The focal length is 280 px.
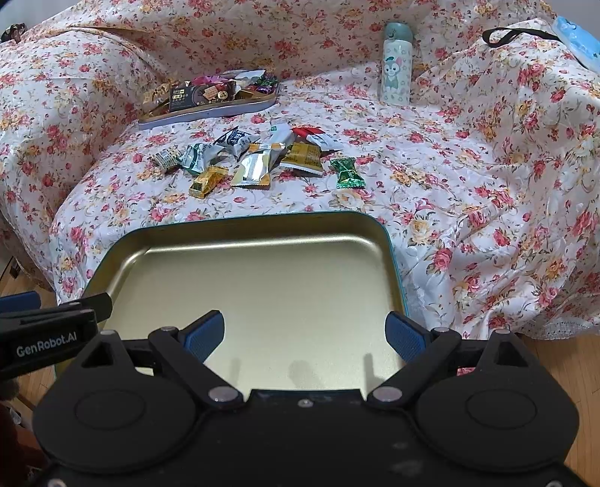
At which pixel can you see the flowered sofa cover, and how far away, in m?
(469, 180), 0.341 m

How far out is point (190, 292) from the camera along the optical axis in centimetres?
26.2

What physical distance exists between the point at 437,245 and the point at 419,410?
0.780 ft

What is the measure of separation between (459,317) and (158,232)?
0.360m

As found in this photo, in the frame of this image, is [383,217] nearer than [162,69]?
Yes

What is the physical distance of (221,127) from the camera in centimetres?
46.4

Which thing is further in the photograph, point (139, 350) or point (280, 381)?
point (280, 381)

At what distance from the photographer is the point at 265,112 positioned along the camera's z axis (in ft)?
1.576

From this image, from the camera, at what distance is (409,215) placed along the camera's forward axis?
297 millimetres

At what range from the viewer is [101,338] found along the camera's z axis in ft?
0.223

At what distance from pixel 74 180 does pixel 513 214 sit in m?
0.750

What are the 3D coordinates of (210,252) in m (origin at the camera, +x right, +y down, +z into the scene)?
(-0.105, 0.007, 0.293)

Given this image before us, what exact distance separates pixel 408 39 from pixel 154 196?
570 mm

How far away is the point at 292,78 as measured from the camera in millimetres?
614

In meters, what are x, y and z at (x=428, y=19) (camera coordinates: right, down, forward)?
(0.255, -0.477, 0.404)

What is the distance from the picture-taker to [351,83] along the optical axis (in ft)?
1.936

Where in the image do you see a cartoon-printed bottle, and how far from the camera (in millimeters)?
(396, 64), 473 millimeters

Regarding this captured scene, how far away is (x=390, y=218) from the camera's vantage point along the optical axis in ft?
0.971

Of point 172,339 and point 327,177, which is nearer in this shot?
point 172,339
